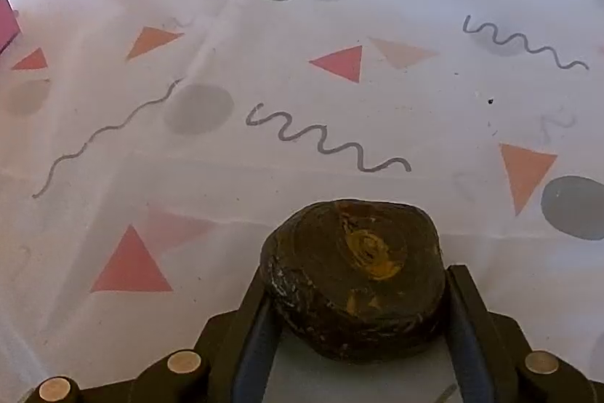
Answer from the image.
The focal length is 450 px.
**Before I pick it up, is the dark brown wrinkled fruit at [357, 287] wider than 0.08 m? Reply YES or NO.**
NO

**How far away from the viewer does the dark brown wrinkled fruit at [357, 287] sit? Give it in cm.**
roughly 10.1 cm

